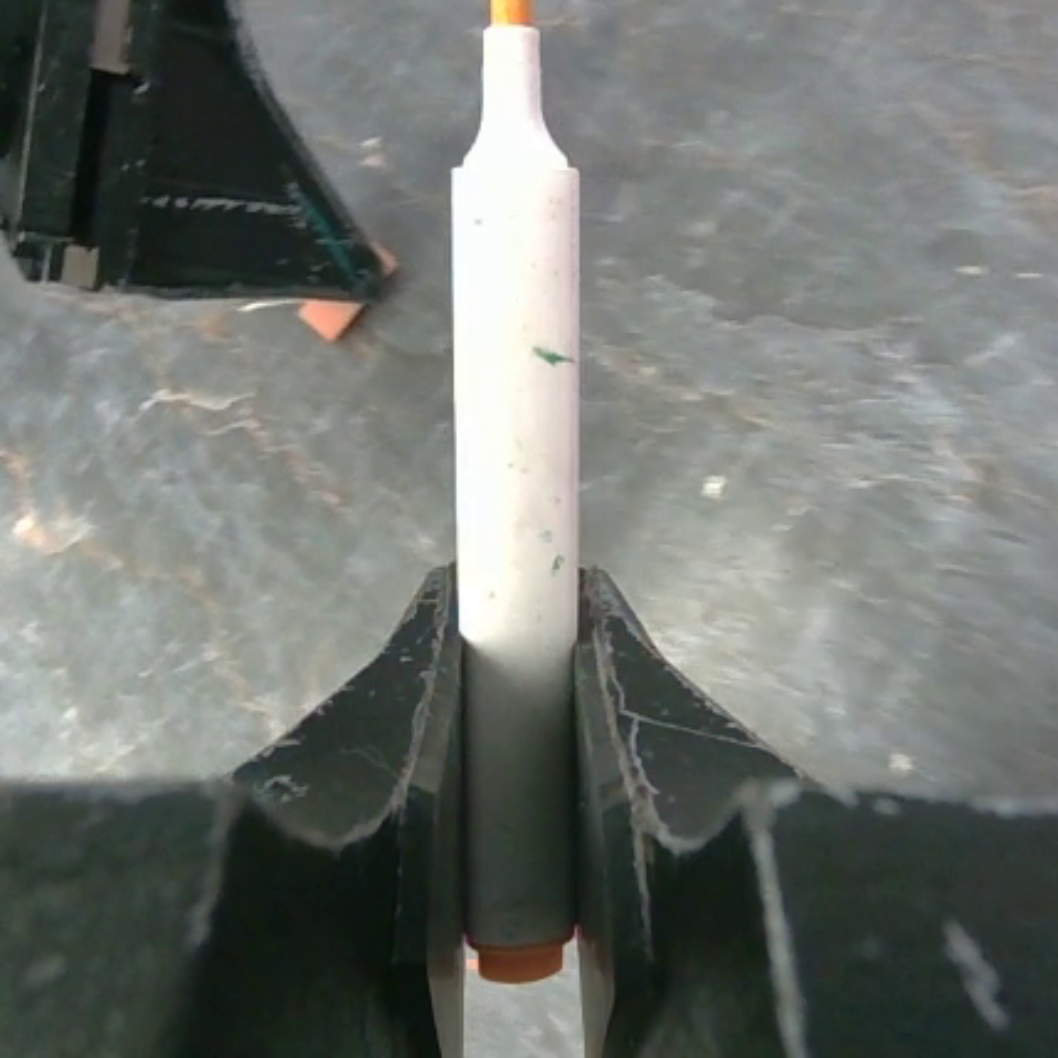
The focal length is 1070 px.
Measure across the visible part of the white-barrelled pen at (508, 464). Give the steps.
Physical size ≈ 1.3 cm
Opposite edges: (457, 465), (577, 464)
Apparent size = √((577 - 457)² + (465 - 464)²) = 120 px
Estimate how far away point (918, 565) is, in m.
0.22
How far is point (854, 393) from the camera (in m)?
0.24
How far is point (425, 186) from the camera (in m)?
0.32
